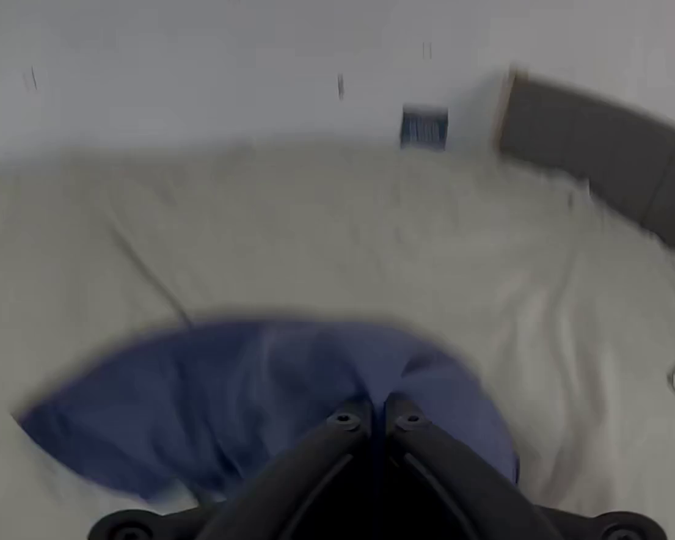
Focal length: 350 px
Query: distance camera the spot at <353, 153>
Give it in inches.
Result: 34.8 in.
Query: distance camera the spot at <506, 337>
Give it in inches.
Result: 14.6 in.
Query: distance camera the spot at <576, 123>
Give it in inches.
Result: 29.0 in.
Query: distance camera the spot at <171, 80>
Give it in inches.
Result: 32.1 in.
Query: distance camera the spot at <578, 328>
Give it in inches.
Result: 15.0 in.
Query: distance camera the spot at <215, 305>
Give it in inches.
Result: 15.2 in.
